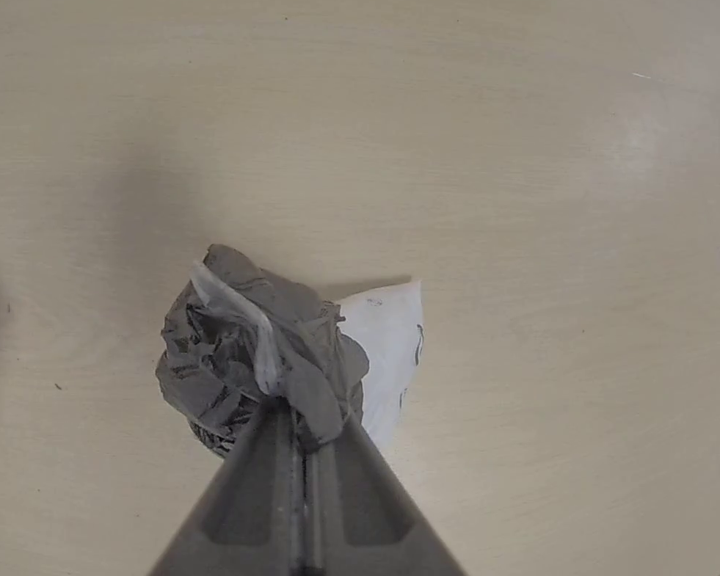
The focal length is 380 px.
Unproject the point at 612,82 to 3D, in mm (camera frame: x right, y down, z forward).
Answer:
(301, -215, 360)

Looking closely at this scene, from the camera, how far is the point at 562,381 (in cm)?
28.4

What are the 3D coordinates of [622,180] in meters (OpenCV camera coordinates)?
(0.261, -0.091, 0.332)

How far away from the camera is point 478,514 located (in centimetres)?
25.5

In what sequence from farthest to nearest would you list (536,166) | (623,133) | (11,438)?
(623,133)
(536,166)
(11,438)

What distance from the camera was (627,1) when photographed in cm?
41.9

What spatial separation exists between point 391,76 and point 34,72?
0.320m

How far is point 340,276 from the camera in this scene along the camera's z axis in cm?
25.5

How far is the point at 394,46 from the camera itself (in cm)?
29.7

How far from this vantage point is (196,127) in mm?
246

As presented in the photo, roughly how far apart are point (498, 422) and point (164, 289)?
244mm

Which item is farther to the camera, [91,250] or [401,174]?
[401,174]

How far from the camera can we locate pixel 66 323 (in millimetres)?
209

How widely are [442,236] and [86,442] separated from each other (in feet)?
0.917

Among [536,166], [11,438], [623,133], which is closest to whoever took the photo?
[11,438]

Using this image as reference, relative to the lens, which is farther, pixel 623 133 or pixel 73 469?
pixel 623 133

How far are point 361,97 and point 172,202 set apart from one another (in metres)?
0.169

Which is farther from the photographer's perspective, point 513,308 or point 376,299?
point 513,308

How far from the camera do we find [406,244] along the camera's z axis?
26.9 centimetres

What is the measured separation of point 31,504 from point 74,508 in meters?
0.033

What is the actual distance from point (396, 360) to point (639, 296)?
24.7 centimetres

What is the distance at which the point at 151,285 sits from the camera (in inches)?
8.86

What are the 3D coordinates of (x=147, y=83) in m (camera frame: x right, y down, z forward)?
(-0.167, -0.157, 0.241)
